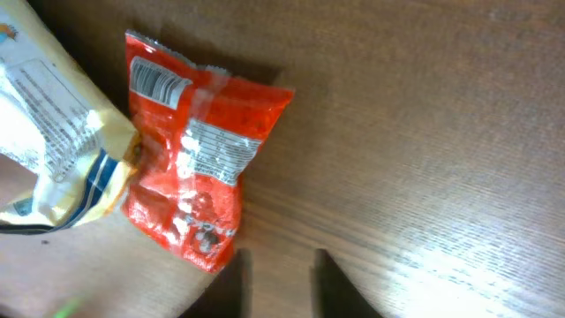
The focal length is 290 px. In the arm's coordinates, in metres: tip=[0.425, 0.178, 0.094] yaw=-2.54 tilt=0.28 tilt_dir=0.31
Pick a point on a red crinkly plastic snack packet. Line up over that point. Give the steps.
Red crinkly plastic snack packet: pixel (205, 113)
Where the gripper would land: (322, 160)
Gap right in the image: about -0.060 m
Gap up in the image: about 0.035 m
Image right, in the arm's axes = (cos(yaw), sin(yaw)) = (cos(-2.54), sin(-2.54)) = (-0.824, -0.566)
Image up, in the arm's axes = (-sin(yaw), cos(yaw)) = (0.566, -0.824)
Move = gap right * image right + gap up * image up = -0.060 * (-0.824, -0.566) + 0.035 * (0.566, -0.824) = (0.069, 0.005) m
New position = tip + move = (0.425, 0.178) + (0.069, 0.005) = (0.494, 0.183) m
Distance to move = sqrt(0.069^2 + 0.005^2) = 0.069 m
Already lined up (within 0.02 m)? 0.069 >= 0.02, so no
